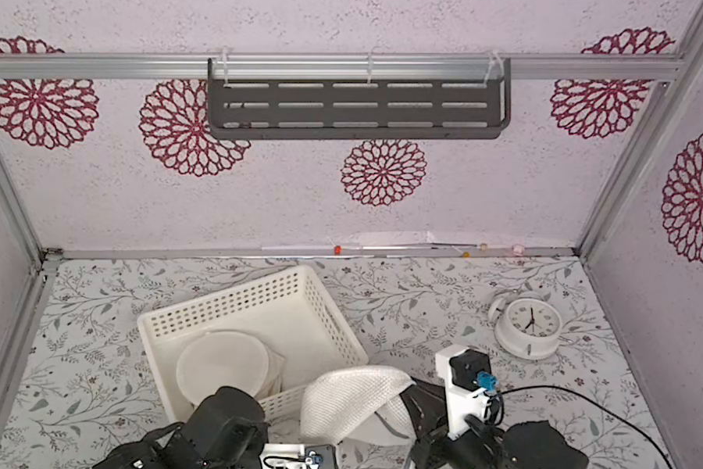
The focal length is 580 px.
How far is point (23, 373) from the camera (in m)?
1.055
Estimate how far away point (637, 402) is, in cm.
101.2
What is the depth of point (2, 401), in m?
1.031
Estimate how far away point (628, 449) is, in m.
0.956
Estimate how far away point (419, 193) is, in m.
1.200
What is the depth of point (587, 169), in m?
1.143
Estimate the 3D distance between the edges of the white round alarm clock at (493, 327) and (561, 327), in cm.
11.7
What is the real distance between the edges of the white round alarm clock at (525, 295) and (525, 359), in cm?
12.6
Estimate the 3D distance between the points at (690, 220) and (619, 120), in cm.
22.7
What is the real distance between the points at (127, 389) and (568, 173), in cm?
94.0
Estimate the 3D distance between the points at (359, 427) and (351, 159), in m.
0.620
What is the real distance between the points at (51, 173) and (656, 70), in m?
1.082
